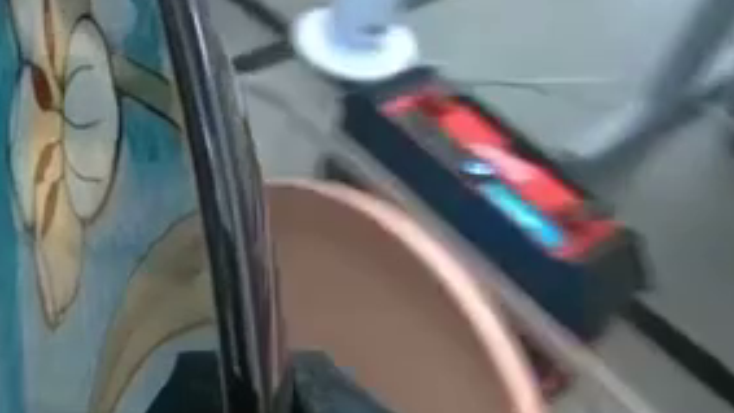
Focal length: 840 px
What distance is the surface at (x=149, y=248) from the camera at, in feet? Return JSON.
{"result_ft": 0.4}
How long would a straight line from the surface at (x=149, y=248) to the surface at (x=719, y=274) be, in feet? Return JSON.
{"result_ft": 6.3}
What's the depth to the surface at (x=457, y=364), in feet? Return JSON.
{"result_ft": 1.0}
In this picture, how far from the camera is the surface at (x=481, y=185), in feet? Return JSON.
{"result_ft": 4.3}
the depth at the surface at (x=626, y=167), in feet? Return JSON.
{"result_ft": 6.8}
Estimate the camera's range to the surface at (x=102, y=346). Use feet. Return JSON.
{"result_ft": 0.4}
